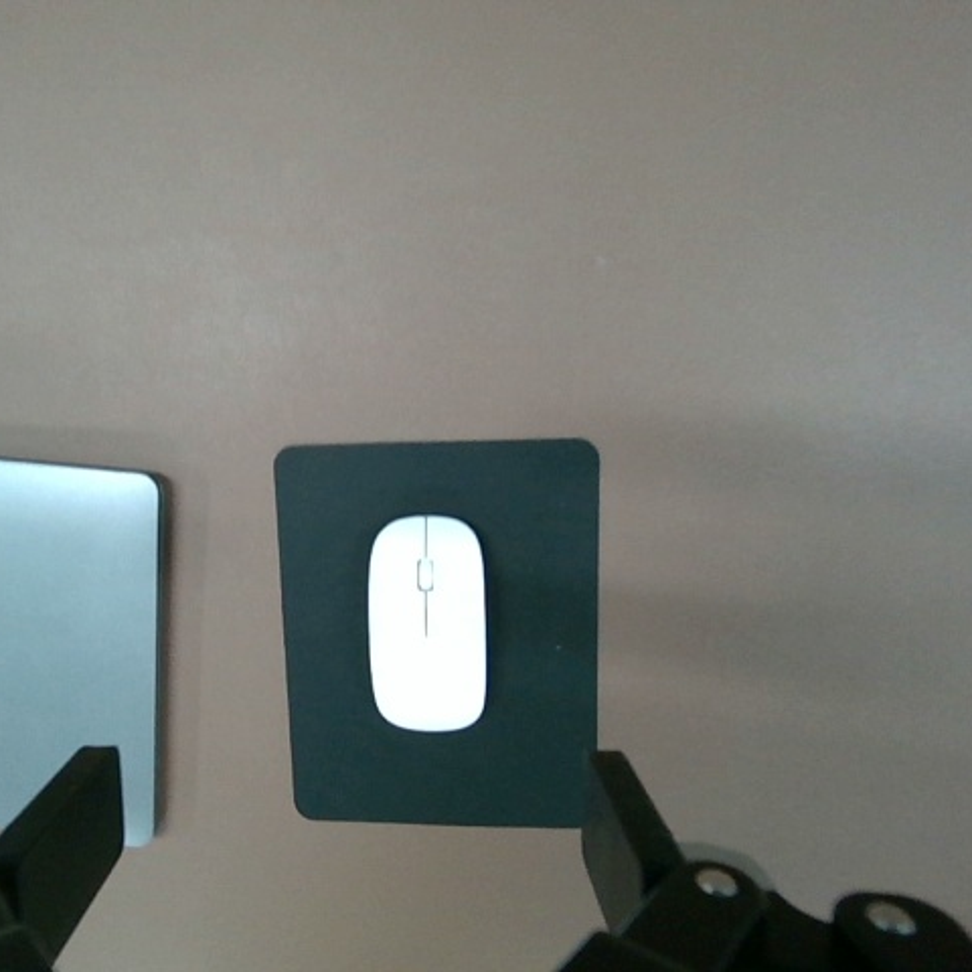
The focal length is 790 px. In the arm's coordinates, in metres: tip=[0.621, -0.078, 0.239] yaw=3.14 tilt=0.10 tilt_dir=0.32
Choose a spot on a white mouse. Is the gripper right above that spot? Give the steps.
White mouse: at (424, 565)
Spot straight below the gripper: (425, 566)
Gap right in the image ≈ 0.000 m
Gap up in the image ≈ 0.000 m
Image right, in the arm's axes = (cos(yaw), sin(yaw)) = (cos(3.14), sin(3.14)) = (-1.000, 0.002)
Image up, in the arm's axes = (-sin(yaw), cos(yaw)) = (-0.002, -1.000)
Move = gap right × image right + gap up × image up = 0.000 × (-1.000, 0.002) + 0.000 × (-0.002, -1.000) = (0.000, 0.000) m
Goal = tip + move = (0.621, -0.078) + (0.000, 0.000) = (0.621, -0.078) m
Distance to move = √(0.000² + 0.000²) = 0.000 m
Lined up (within 0.02 m)? 0.000 < 0.02, so yes
